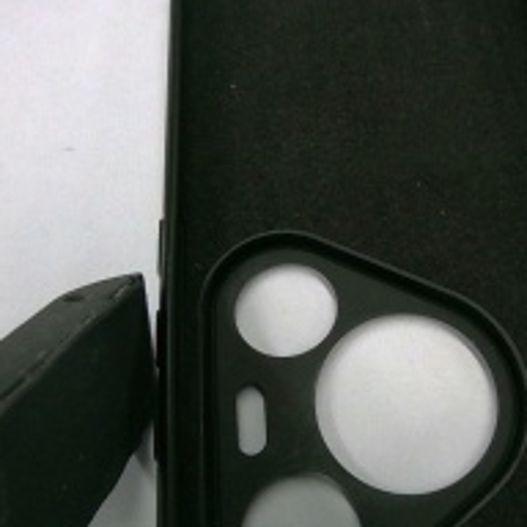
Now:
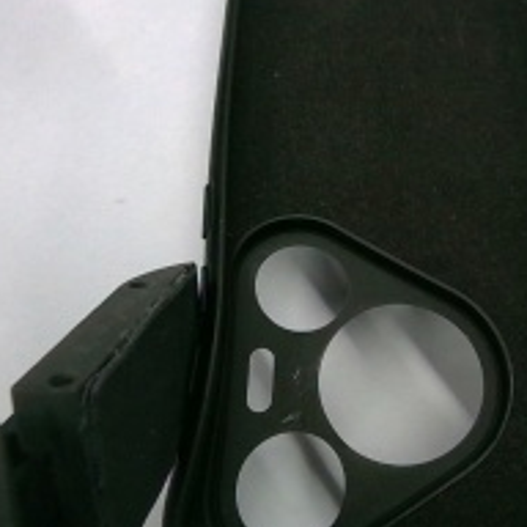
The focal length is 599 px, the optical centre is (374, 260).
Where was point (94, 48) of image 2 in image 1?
out of view
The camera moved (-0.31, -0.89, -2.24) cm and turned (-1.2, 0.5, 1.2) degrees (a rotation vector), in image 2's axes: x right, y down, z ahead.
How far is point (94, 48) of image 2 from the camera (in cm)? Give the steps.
In image 1: out of view, so can't triangulate
Depth ≈ 15.9 cm
